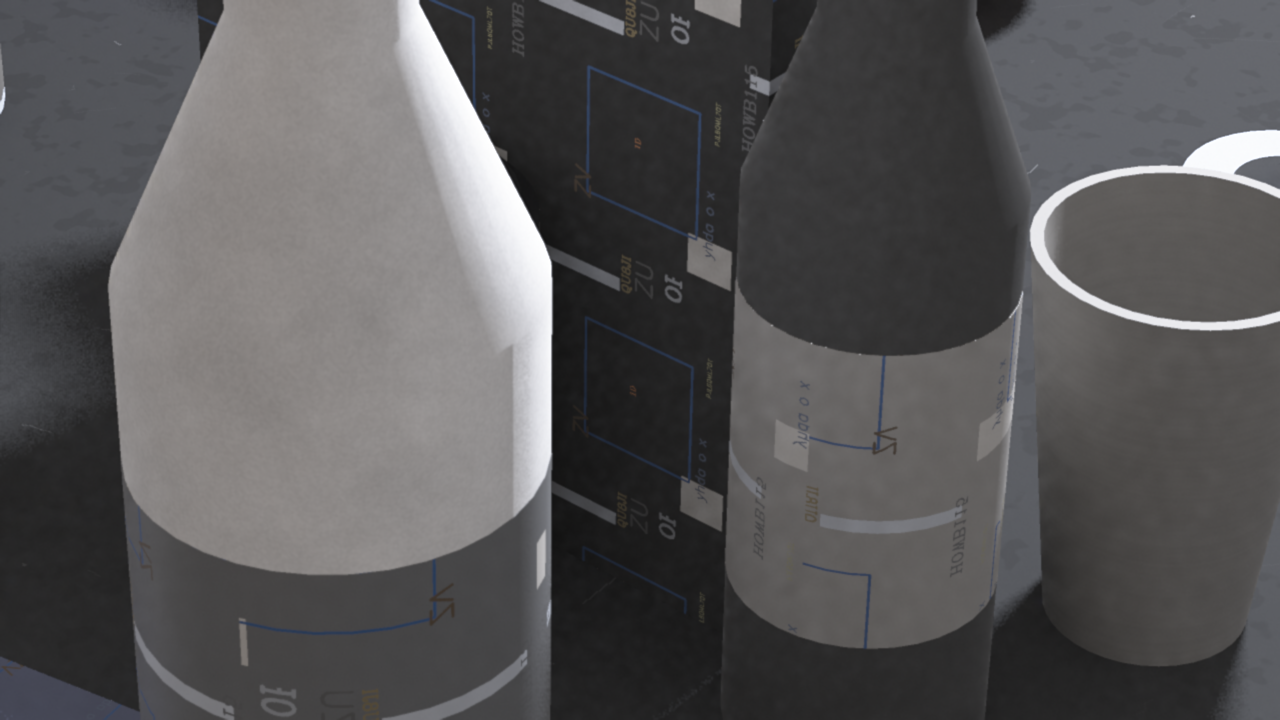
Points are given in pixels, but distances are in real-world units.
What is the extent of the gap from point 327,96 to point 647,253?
0.23 metres

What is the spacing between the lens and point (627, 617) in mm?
850

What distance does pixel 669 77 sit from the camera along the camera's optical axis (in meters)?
0.78

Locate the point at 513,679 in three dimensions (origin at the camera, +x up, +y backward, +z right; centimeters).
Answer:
(-5.7, -64.7, -2.3)

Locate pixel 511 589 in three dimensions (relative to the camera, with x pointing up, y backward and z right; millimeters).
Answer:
(-40, -635, -23)

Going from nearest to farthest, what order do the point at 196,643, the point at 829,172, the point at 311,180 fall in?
1. the point at 311,180
2. the point at 196,643
3. the point at 829,172

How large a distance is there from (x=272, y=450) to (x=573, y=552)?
273 millimetres

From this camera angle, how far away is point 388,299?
59.2cm

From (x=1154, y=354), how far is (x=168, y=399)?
25.8 centimetres

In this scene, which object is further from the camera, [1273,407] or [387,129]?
[1273,407]

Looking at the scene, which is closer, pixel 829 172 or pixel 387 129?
pixel 387 129

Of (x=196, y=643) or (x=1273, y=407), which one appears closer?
(x=196, y=643)

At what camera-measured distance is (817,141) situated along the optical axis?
2.370ft

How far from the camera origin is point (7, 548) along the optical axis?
0.87 meters

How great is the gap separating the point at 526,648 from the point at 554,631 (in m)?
0.20

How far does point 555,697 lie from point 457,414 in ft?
0.76

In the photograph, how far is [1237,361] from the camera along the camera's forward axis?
0.78 metres

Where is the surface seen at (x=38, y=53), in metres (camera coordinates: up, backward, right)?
(0.090, -1.071, -0.178)

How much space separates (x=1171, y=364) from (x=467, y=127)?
0.23 m

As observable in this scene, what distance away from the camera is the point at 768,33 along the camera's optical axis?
75.2 cm

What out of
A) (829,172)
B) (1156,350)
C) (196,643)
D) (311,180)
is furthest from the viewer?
(1156,350)

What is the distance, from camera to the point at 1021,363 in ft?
3.09

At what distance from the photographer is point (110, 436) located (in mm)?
908
